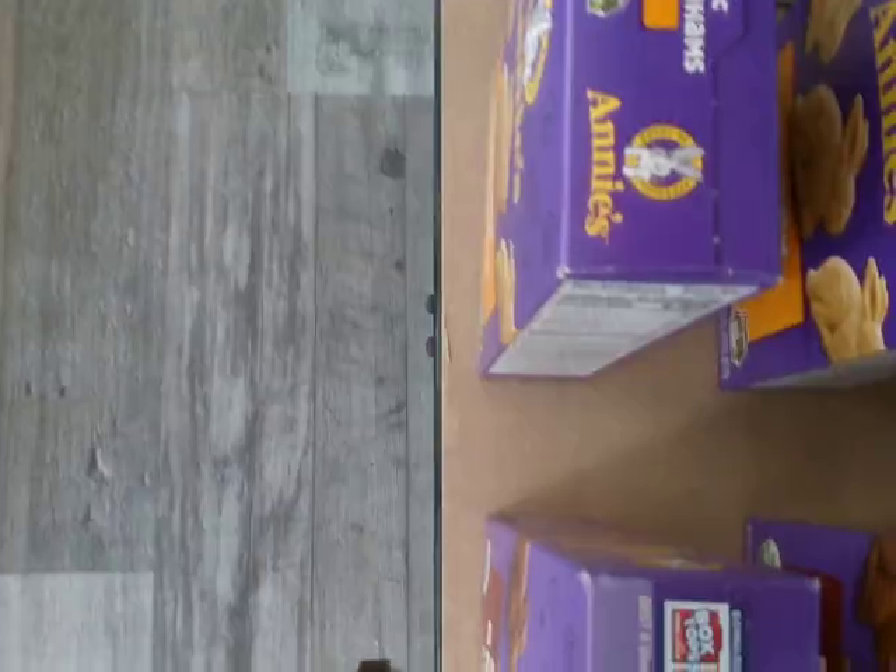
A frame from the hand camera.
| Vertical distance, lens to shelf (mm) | 367 |
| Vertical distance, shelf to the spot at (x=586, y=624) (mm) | 200 |
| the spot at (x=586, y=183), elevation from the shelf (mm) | 200 |
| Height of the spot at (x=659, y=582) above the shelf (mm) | 202 |
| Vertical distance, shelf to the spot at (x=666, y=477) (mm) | 0 |
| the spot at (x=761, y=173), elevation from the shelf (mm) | 199 |
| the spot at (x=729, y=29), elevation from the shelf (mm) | 200 |
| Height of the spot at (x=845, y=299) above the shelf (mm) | 108 |
